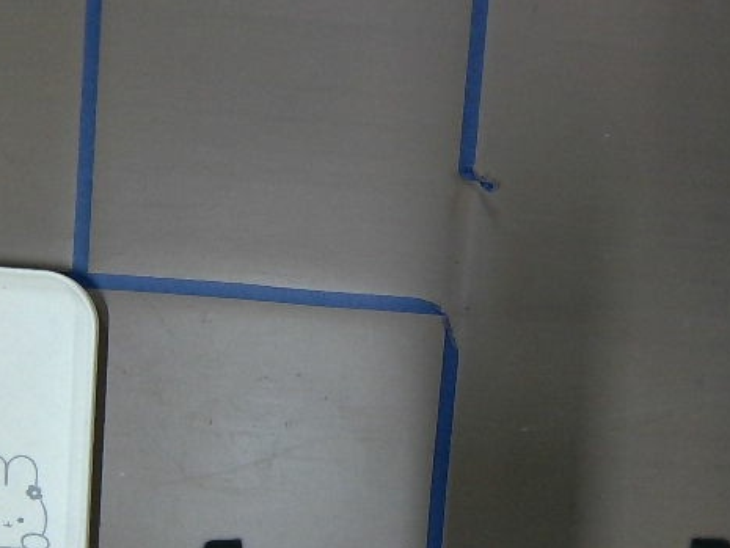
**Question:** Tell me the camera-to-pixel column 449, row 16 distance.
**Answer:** 45.6 cm

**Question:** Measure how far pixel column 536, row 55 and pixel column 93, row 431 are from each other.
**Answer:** 37.1 cm

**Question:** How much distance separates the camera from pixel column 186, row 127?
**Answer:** 47.3 cm

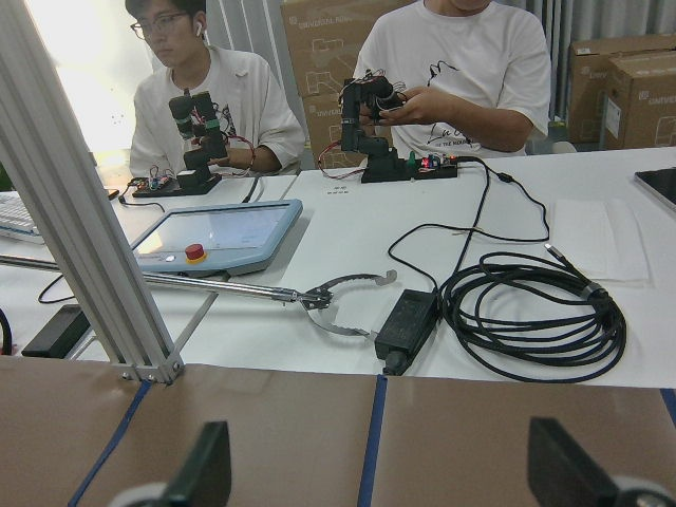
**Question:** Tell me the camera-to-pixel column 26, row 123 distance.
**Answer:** 36.5 cm

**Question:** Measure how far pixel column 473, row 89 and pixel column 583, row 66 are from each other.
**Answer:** 166.8 cm

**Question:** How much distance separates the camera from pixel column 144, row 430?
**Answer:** 45.9 cm

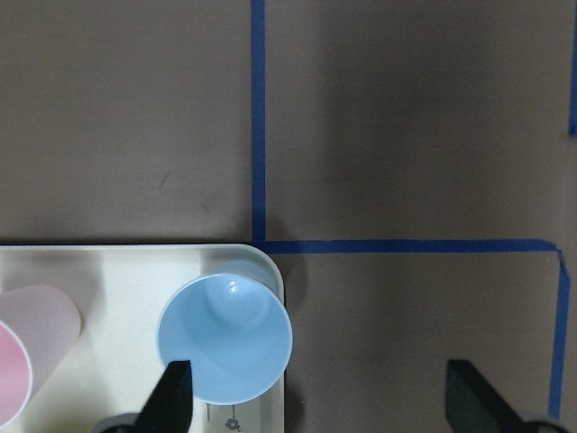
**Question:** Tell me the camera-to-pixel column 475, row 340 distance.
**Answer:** 33.2 cm

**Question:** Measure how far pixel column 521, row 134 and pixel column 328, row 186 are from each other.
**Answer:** 15.1 cm

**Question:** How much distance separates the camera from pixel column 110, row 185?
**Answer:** 30.9 cm

